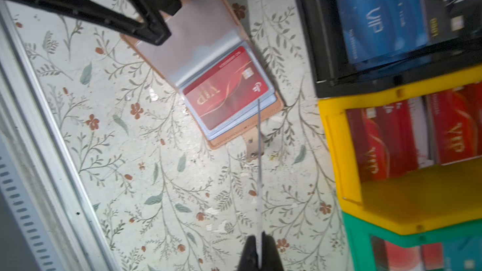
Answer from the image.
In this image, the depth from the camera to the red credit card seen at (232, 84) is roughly 25.0 cm.
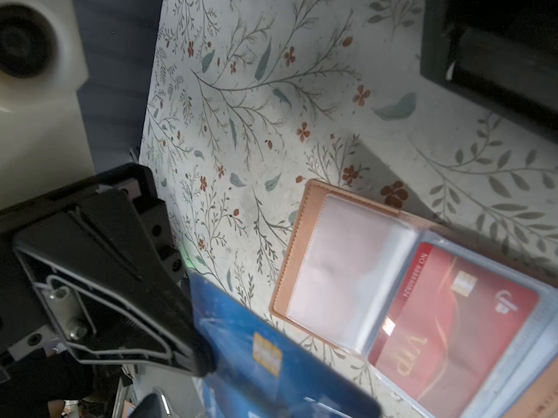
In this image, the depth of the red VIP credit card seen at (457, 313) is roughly 15.8 cm.
